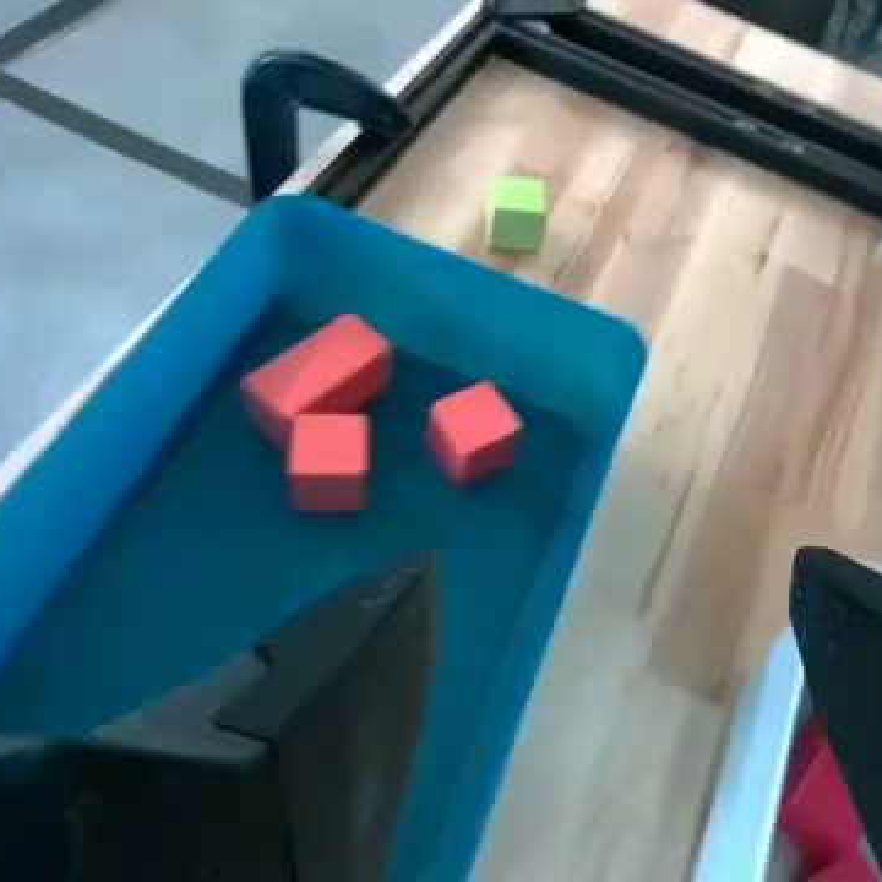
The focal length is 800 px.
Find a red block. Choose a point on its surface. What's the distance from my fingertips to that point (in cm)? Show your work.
Where the fingertips would meet: pixel (632, 587), depth ~ 11.0 cm
Red block: pixel (327, 456), depth ~ 32.4 cm
Ahead = object depth - fingertip depth = 32.4 - 11.0 = 21.4 cm
Right of the fingertips ~ -10.5 cm
Down from the fingertips ~ -1.6 cm
Distance = sqrt(ahead**2 + right**2 + down**2) = sqrt(21.4**2 + (-10.5)**2 + (-1.6)**2) = 23.9 cm
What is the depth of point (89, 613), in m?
0.30
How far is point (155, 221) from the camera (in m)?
1.51
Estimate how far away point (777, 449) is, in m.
0.42
